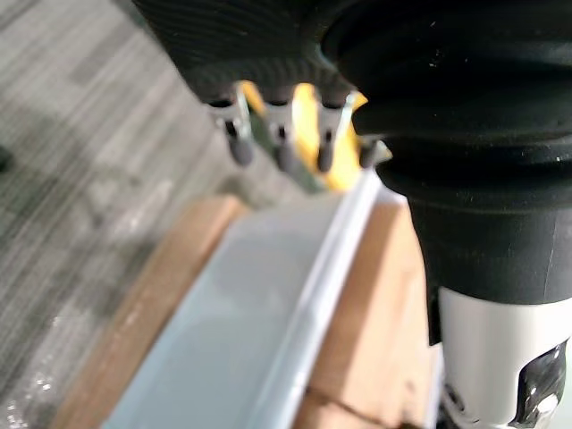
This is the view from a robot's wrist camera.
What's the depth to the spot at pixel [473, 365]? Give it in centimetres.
about 8.3 centimetres
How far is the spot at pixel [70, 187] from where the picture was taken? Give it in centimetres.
about 50.3 centimetres
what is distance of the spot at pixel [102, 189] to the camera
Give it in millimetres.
about 537 millimetres
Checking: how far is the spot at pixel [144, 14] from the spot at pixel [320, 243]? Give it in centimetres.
about 25.3 centimetres
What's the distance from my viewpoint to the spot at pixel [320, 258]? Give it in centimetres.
about 28.5 centimetres
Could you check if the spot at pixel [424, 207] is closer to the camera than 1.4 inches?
no
